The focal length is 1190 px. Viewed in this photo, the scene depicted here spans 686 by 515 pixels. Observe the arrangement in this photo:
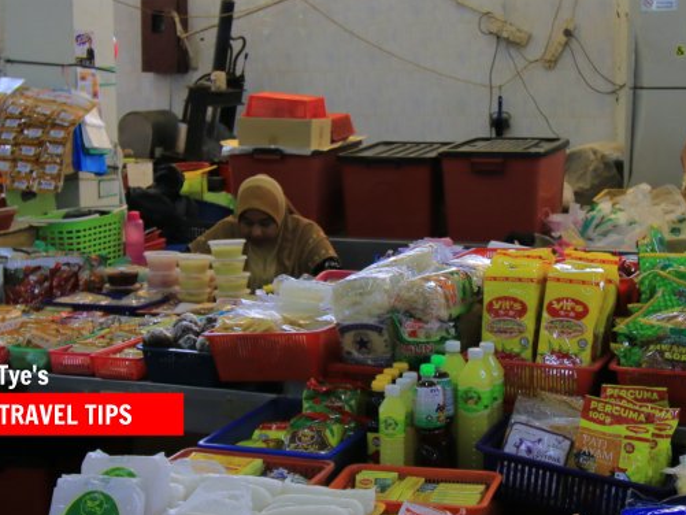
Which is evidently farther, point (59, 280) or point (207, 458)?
point (59, 280)

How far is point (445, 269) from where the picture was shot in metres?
3.43

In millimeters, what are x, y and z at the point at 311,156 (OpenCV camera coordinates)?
(-166, -531, 6261)

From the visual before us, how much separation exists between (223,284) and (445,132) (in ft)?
21.0

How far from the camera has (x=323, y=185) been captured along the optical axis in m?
6.37

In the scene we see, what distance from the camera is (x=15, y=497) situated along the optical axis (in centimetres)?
421

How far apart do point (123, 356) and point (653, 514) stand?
5.84 ft

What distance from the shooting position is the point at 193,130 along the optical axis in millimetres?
8355

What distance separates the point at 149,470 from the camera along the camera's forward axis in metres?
2.39

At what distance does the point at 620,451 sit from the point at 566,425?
20cm

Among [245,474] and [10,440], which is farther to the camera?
[10,440]

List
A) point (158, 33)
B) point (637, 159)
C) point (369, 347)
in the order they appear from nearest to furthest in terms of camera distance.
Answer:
point (369, 347), point (637, 159), point (158, 33)

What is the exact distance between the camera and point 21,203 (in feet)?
17.4

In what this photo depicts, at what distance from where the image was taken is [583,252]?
3.57m

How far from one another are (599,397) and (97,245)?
2741 millimetres

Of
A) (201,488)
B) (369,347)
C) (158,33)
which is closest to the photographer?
(201,488)

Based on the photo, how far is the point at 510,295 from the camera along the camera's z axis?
10.1ft

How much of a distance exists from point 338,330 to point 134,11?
8573 millimetres

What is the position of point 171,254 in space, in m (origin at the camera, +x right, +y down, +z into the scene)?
(-0.63, -0.01, 4.41)

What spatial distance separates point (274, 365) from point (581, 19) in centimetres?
722

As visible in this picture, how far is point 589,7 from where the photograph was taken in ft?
32.0

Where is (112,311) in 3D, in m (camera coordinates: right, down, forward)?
(-0.81, 0.19, 4.18)

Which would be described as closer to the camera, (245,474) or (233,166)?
(245,474)
